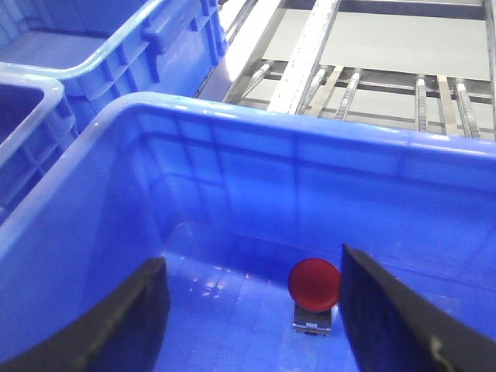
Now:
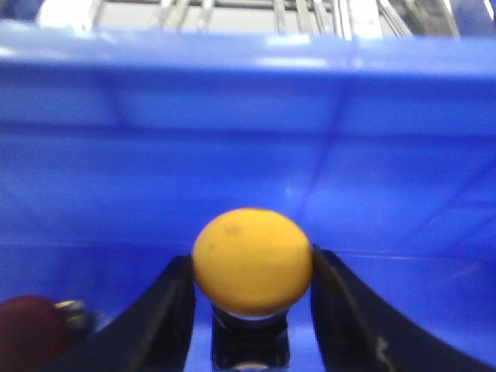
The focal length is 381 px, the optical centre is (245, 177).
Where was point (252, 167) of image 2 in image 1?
[457, 210]
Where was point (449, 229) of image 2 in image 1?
out of view
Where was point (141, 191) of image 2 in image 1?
[375, 216]
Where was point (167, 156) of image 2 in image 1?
[407, 196]
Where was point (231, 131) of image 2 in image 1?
[453, 186]
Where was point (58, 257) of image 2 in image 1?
[291, 254]
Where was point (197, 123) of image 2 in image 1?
[435, 179]
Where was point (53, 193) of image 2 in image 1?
[321, 209]
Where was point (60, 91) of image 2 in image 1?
[372, 155]
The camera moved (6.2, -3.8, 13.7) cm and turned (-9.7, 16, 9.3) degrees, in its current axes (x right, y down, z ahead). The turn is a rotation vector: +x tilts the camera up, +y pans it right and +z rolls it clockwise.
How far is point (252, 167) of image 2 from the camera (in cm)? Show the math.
Match in image 1: (457, 210)
Lens distortion: small
Corrected for the turn = (457, 210) rotated by (9.7, -16, -9.3) degrees = (332, 122)
Shift in x = 332 - 252 = 80 px
Pixels from centre = 332 - 245 = 87 px
Depth = (focal length × move right - pixels from centre × move ahead) / shift = (381 × 6.2 - 87 × 13.7) / 80 = (2362.2 - 1191.9) / 80 = 1170.3 / 80 = 14.6 cm
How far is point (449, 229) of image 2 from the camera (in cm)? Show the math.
Match in image 1: out of view, so can't triangulate
Depth ≈ 20.7 cm
